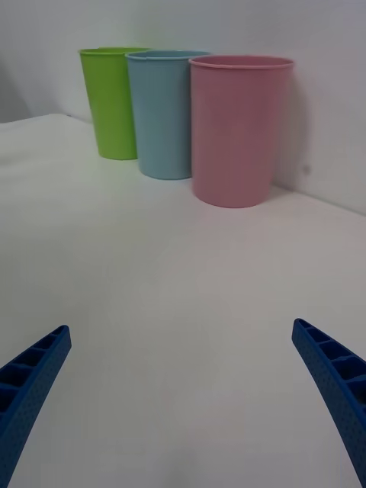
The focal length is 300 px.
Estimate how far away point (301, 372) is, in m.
0.282
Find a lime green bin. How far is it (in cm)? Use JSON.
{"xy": [113, 102], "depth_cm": 63.7}
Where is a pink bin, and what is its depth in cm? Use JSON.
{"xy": [238, 130], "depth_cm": 44.9}
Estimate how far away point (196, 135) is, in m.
0.499
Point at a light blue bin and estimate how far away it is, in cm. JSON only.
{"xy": [164, 114], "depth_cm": 54.4}
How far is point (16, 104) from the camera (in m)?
1.327
